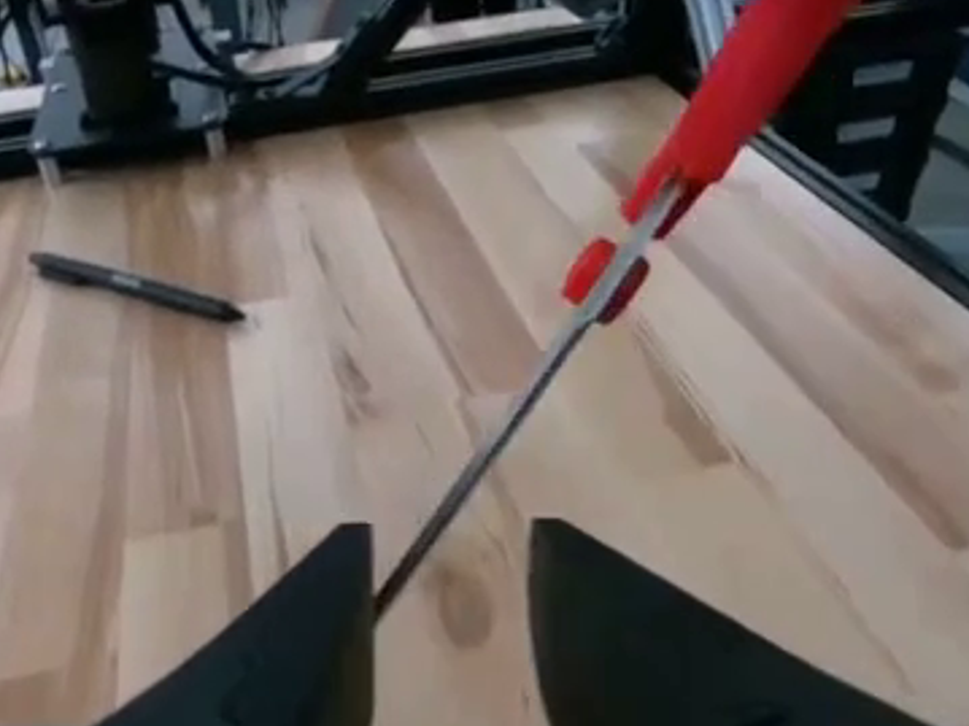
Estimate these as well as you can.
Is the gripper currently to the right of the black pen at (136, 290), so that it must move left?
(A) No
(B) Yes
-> (B) Yes
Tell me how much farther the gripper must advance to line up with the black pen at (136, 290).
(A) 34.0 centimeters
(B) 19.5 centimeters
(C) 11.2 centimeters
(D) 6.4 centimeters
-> (A) 34.0 centimeters
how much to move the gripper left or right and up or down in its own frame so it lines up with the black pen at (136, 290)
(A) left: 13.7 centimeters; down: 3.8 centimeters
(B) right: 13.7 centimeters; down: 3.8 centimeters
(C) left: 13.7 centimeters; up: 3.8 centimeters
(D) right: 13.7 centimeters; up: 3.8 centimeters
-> (A) left: 13.7 centimeters; down: 3.8 centimeters
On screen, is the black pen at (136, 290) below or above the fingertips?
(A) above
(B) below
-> (A) above
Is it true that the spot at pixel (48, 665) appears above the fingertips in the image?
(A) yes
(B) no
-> (B) no
